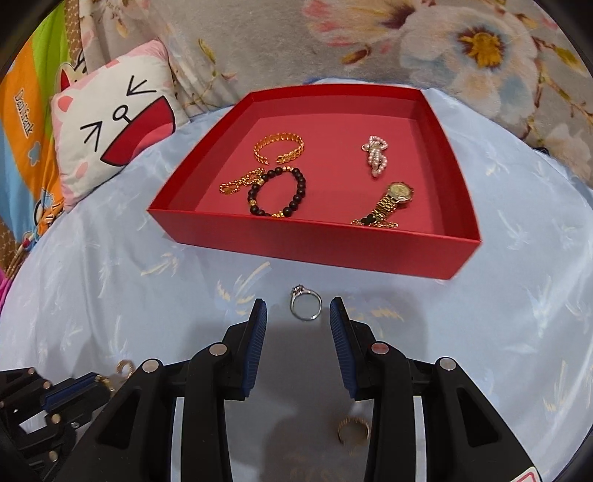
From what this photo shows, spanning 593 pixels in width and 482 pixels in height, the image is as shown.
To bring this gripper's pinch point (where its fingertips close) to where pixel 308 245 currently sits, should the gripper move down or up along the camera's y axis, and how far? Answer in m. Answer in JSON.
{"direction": "up", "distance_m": 0.039}

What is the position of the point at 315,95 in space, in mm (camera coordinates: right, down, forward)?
(24, -212, 265)

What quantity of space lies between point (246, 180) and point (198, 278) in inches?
4.48

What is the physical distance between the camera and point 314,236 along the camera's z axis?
0.133 meters

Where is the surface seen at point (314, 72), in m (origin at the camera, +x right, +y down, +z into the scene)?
(0.029, -0.304, 0.309)

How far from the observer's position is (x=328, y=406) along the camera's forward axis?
0.336 feet

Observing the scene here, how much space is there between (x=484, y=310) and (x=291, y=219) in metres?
0.146

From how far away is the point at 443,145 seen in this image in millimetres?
157

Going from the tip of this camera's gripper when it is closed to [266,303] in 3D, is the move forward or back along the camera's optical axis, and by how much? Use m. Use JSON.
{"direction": "forward", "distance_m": 0.019}

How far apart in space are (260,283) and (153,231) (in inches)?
5.89

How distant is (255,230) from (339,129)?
196mm

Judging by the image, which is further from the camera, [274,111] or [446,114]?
[274,111]

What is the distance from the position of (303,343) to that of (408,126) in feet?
0.923

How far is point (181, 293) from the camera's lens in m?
0.161

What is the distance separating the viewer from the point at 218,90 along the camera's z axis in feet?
1.293

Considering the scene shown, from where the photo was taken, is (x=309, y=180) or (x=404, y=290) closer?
(x=404, y=290)

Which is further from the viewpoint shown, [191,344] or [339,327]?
[191,344]

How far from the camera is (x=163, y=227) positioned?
0.178 m

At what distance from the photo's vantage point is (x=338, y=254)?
143 millimetres

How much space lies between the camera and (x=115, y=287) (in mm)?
171

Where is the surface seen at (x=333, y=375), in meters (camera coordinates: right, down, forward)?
(0.020, 0.071, 0.114)

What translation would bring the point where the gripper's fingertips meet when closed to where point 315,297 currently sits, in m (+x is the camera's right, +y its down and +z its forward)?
(0.010, -0.005, 0.018)

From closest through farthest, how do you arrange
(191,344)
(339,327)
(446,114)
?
(339,327) → (191,344) → (446,114)

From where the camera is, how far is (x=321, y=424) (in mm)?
96

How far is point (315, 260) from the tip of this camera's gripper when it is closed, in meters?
0.042

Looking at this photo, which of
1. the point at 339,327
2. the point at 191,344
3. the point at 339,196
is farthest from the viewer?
the point at 339,196

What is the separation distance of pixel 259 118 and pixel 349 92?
5.64 inches
